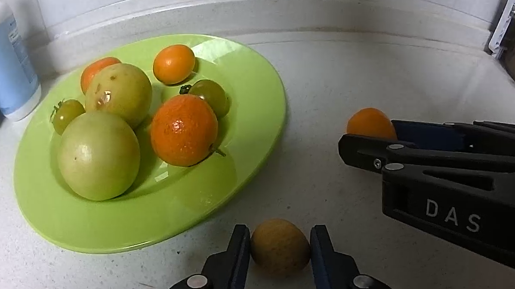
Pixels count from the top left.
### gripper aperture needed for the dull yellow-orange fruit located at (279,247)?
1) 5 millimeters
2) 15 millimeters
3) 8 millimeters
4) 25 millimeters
4

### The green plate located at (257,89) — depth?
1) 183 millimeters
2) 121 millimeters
1

